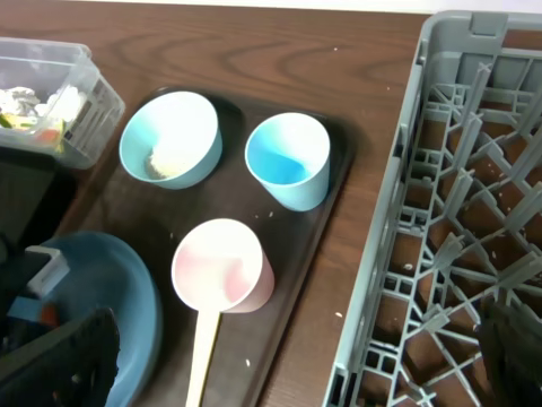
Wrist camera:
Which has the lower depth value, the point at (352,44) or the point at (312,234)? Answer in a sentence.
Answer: In this photo, of the point at (352,44) and the point at (312,234), the one closer to the camera is the point at (312,234).
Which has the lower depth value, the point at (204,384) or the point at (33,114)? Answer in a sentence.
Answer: In this photo, of the point at (204,384) and the point at (33,114), the one closer to the camera is the point at (204,384).
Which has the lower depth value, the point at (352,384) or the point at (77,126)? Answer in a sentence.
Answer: In this photo, of the point at (352,384) and the point at (77,126), the one closer to the camera is the point at (352,384).
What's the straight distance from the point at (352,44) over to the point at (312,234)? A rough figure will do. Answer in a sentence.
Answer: The real-world distance between the point at (352,44) and the point at (312,234) is approximately 0.27 metres.
